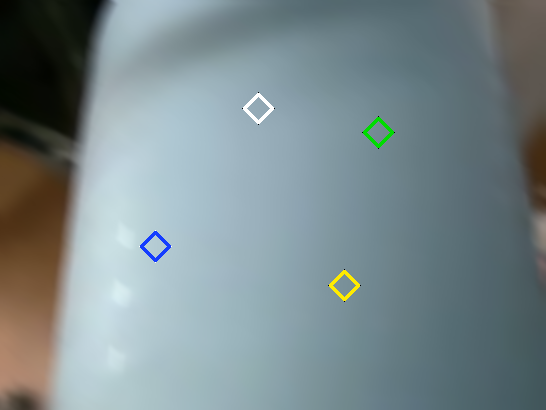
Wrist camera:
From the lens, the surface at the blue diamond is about 3.0 inches away.
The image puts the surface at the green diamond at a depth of 3.0 inches.
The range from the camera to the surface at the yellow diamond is 2.8 inches.
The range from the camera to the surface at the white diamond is 3.1 inches.
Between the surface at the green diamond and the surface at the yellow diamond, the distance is 0.7 inches.
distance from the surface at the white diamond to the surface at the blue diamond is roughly 0.8 inches
